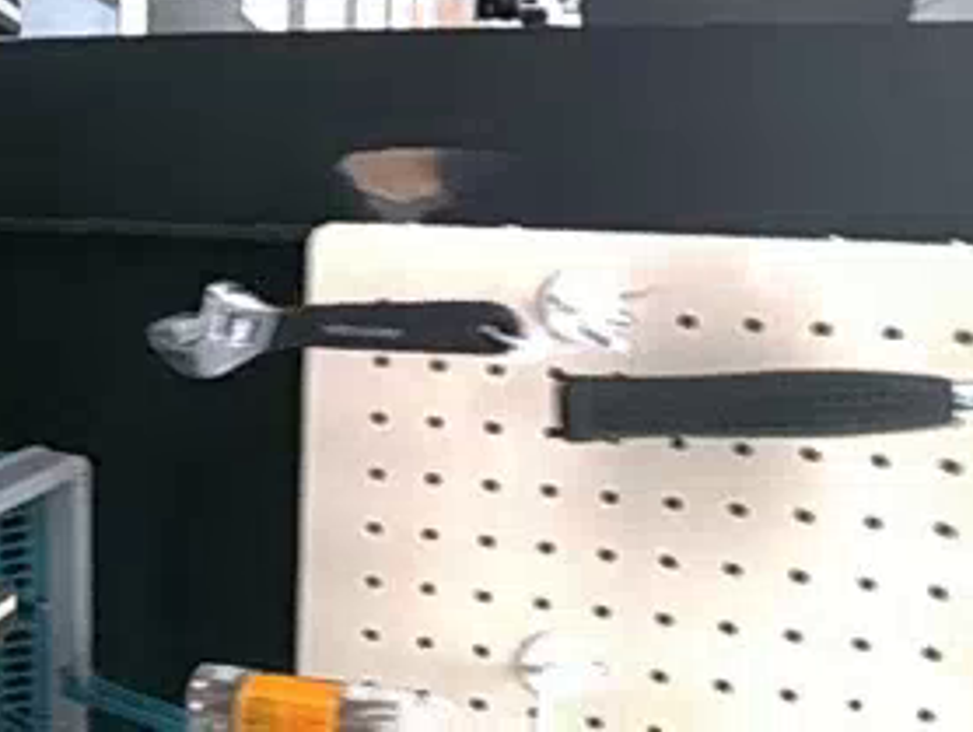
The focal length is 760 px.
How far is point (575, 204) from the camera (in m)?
0.40
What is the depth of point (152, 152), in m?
0.45
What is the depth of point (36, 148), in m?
0.46
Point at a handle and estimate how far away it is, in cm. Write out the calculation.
Pixel: (827, 404)
Endpoints: (757, 376), (758, 436)
Span in pixels = sqrt((758 - 757)^2 + (436 - 376)^2) = 60 px
Physical span ≈ 2.2 cm
Distance from the camera = focal length * physical span / span in pixels = 760 * 2.2 / 60 = 27.9 cm
